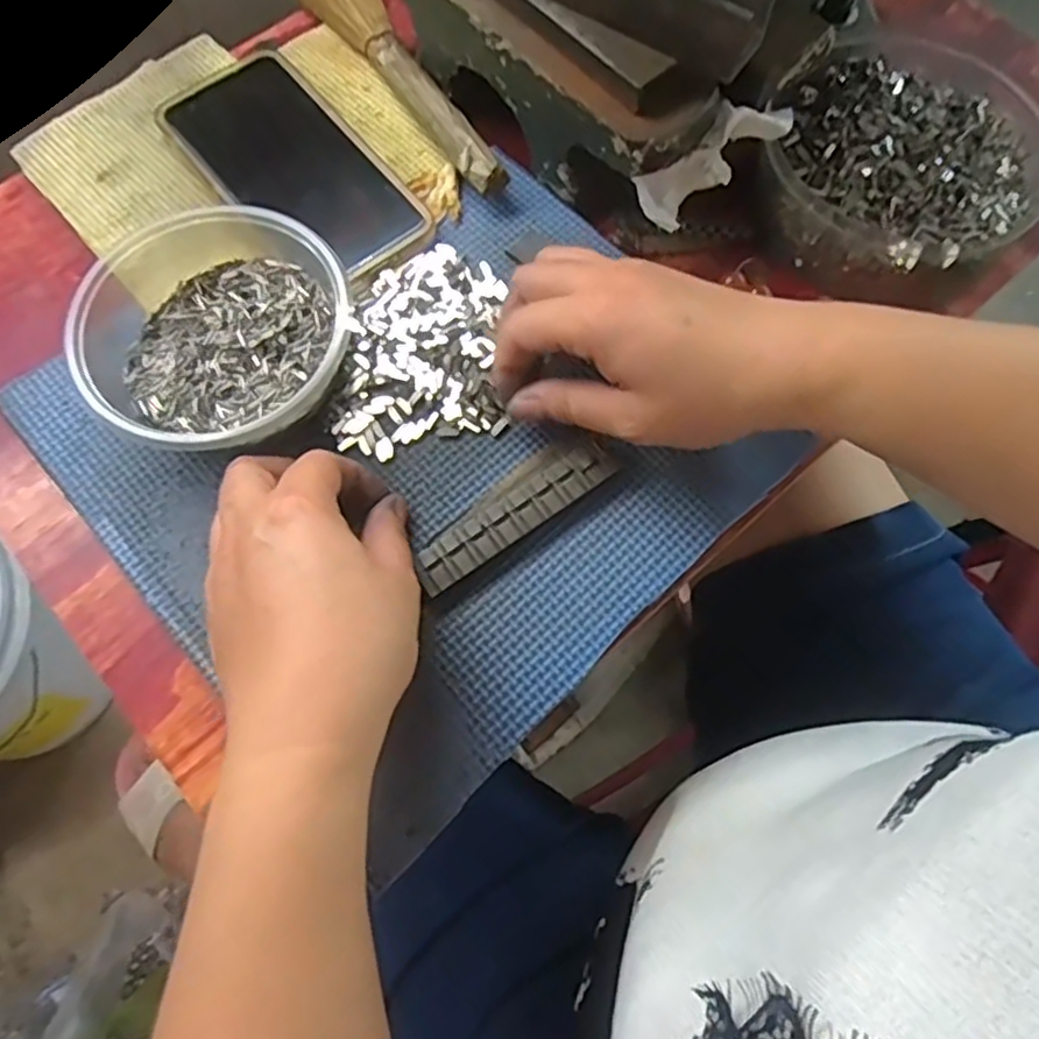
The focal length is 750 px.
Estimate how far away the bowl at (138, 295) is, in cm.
32.8
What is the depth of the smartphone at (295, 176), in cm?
38.4
